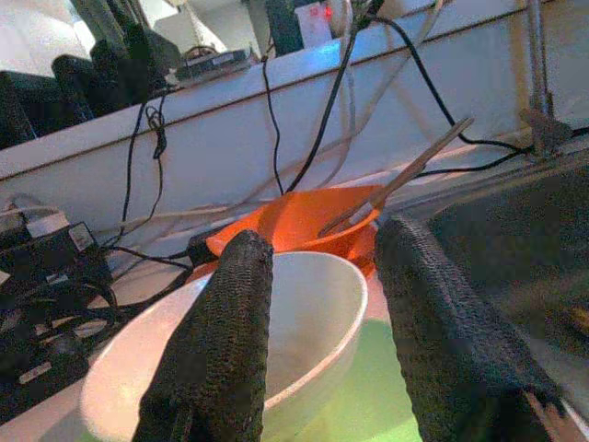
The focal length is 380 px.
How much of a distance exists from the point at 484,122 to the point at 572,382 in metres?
0.439

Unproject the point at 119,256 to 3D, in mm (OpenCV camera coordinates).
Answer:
(-273, 52, 578)

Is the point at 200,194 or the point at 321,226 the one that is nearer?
the point at 321,226

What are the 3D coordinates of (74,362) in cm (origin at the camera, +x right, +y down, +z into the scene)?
(-21.1, 13.3, 35.5)

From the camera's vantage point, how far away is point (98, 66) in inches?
22.36

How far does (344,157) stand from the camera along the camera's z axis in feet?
1.837

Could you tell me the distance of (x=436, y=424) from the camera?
0.064 metres

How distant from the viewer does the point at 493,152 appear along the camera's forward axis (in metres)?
0.550

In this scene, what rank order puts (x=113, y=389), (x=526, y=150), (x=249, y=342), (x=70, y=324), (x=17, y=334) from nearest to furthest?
(x=249, y=342)
(x=113, y=389)
(x=17, y=334)
(x=70, y=324)
(x=526, y=150)

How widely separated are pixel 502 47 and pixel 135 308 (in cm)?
59.7

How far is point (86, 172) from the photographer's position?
1.842 ft

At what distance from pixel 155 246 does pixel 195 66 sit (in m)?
0.275

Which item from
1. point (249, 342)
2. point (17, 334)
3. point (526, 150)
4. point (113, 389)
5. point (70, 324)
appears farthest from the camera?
point (526, 150)

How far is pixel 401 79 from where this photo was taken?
52.4 centimetres

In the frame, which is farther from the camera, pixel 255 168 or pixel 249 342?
pixel 255 168

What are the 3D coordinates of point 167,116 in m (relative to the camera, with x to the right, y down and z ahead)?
(-0.180, -0.150, 0.523)

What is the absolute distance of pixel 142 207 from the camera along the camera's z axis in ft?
1.896

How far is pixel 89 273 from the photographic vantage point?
1.735ft

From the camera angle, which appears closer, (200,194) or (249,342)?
(249,342)

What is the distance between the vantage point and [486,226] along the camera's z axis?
0.494m

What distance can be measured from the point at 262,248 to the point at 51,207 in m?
0.597

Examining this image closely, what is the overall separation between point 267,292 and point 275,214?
395 millimetres

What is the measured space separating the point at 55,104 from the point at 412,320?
68.6 cm
